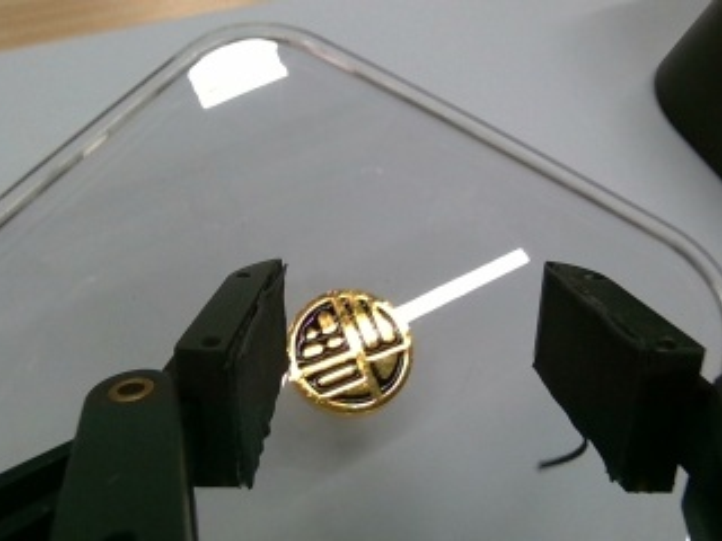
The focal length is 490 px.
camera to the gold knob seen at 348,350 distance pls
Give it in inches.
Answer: Approx. 4.5 in
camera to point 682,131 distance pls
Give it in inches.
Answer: Approx. 8.9 in
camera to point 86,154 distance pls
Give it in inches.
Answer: Approx. 7.1 in
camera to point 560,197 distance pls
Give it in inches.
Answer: Approx. 8.0 in
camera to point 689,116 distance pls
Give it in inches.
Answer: Approx. 8.7 in
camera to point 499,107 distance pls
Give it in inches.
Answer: Approx. 8.7 in
